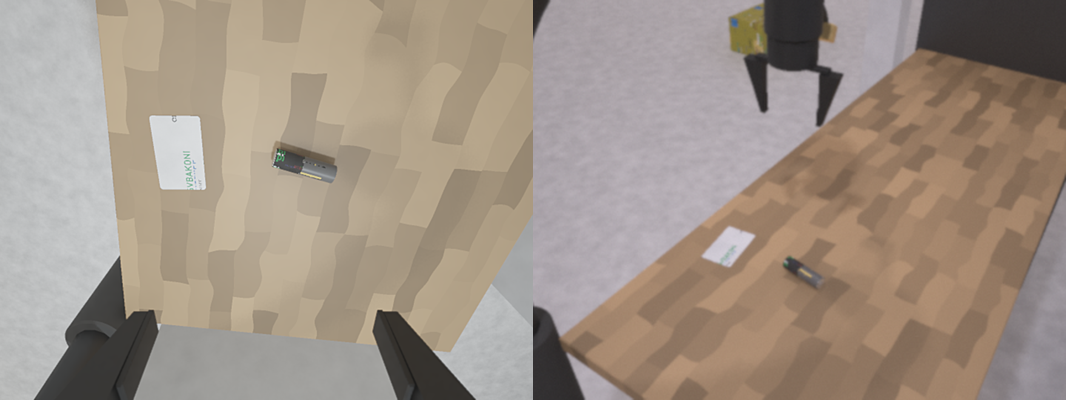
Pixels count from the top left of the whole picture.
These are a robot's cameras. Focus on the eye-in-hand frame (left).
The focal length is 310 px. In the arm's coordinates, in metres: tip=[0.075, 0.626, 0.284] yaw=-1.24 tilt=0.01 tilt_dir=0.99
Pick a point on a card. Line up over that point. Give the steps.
Card: at (178, 152)
Going straight down, the gripper lands at: (267, 134)
Gap right in the image ≈ -0.099 m
Gap up in the image ≈ -0.021 m
Image right, in the arm's axes = (cos(yaw), sin(yaw)) = (cos(-1.24), sin(-1.24)) = (0.325, -0.946)
Image up, in the arm's axes = (-sin(yaw), cos(yaw)) = (0.946, 0.325)
Move = gap right × image right + gap up × image up = -0.099 × (0.325, -0.946) + (-0.021) × (0.946, 0.325) = (-0.052, 0.087) m
Target = tip + move = (0.075, 0.626) + (-0.052, 0.087) = (0.023, 0.713) m
Distance to move = √((-0.052)² + 0.087²) = 0.101 m
Already lined up (within 0.02 m)? 0.101 ≥ 0.02, so no
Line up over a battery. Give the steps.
Battery: at (304, 166)
Going straight down, the gripper lands at: (267, 134)
Gap right in the image ≈ 0.041 m
Gap up in the image ≈ -0.030 m
Image right, in the arm's axes = (cos(yaw), sin(yaw)) = (cos(-1.24), sin(-1.24)) = (0.325, -0.946)
Image up, in the arm's axes = (-sin(yaw), cos(yaw)) = (0.946, 0.325)
Move = gap right × image right + gap up × image up = 0.041 × (0.325, -0.946) + (-0.030) × (0.946, 0.325) = (-0.015, -0.049) m
Target = tip + move = (0.075, 0.626) + (-0.015, -0.049) = (0.060, 0.577) m
Distance to move = √((-0.015)² + (-0.049)²) = 0.051 m
Already lined up (within 0.02 m)? 0.051 ≥ 0.02, so no
